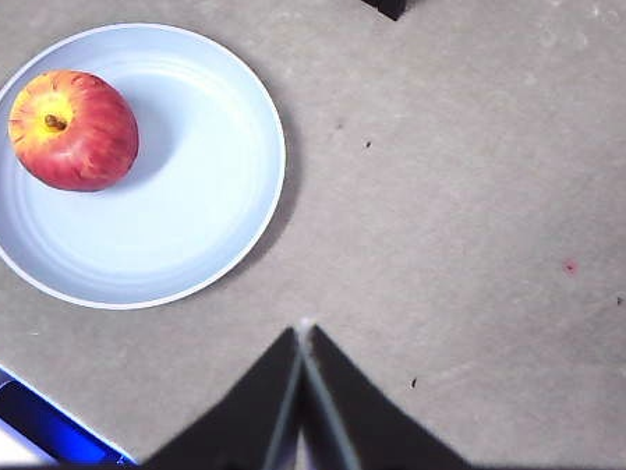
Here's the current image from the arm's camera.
Is the surface at (172, 296) more distant from the camera than 0.3 metres?
Answer: Yes
Please report the distance between the lens and the surface at (236, 0). Give it in metres.
Answer: 0.469
Between the surface at (275, 202) and the surface at (227, 407), which is further from where the shot was taken?
Answer: surface at (275, 202)
The surface at (46, 232) is how far from the camera (metres)?
Answer: 0.400
Depth reading at the surface at (508, 258) (metres)?
Answer: 0.427
Range to the surface at (360, 209) (metres)?
Answer: 0.432
Find the distance between the surface at (46, 232) and the surface at (275, 202). Give it in metres.
Answer: 0.147
